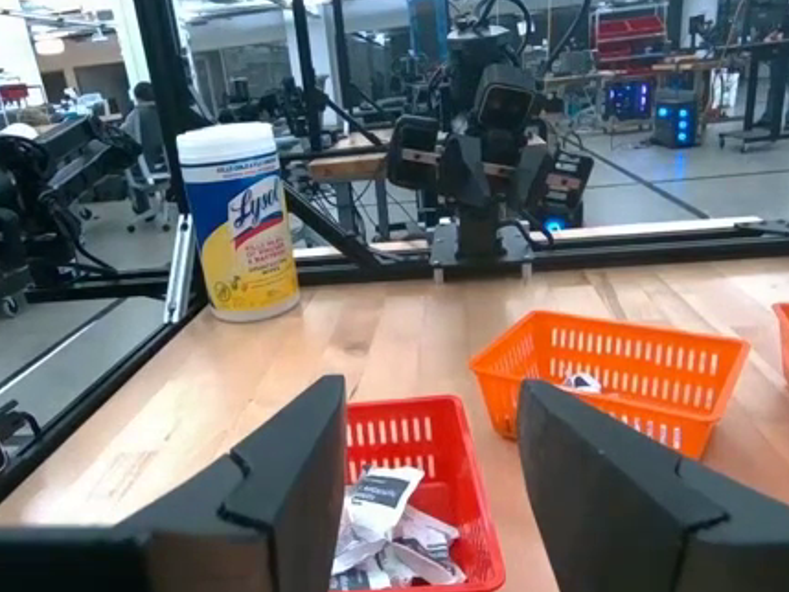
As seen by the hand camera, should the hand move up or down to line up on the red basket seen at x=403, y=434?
down
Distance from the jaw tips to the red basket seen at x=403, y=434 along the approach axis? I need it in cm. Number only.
23.2
